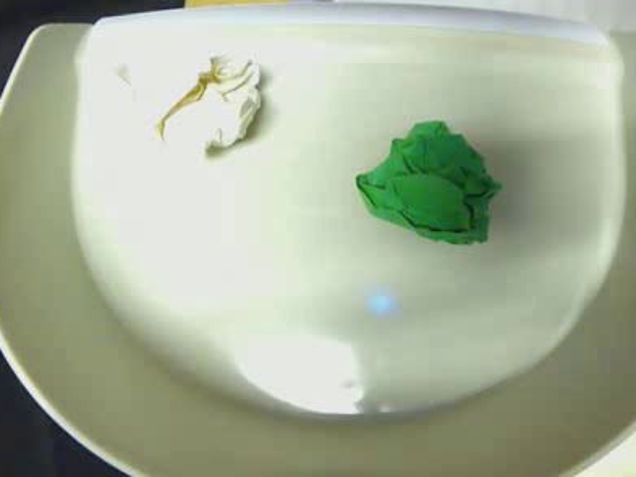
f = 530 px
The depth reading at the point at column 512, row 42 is 15cm.
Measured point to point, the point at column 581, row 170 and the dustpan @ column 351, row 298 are 9cm apart.
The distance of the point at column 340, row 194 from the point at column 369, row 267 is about 3cm.
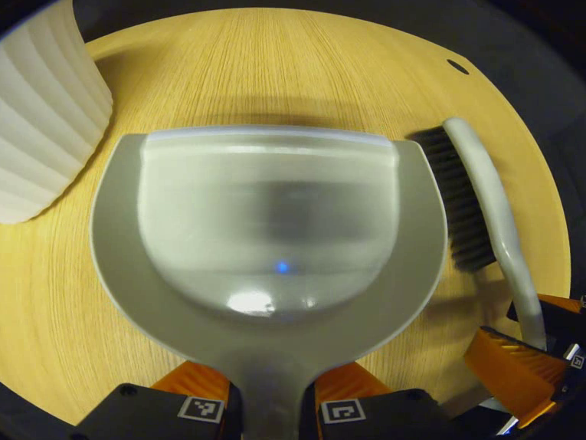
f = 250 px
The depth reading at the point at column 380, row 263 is 15cm.
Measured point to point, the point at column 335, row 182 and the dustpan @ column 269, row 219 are 5cm apart.
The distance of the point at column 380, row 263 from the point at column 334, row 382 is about 10cm.
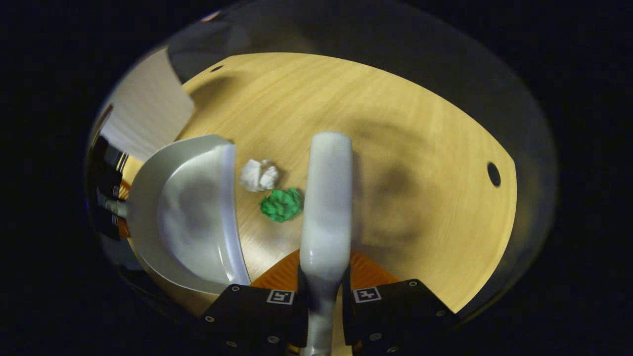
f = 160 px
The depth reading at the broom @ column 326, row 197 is 10cm.
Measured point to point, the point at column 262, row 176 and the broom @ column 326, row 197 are 9cm apart.
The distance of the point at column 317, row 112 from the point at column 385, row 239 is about 18cm.
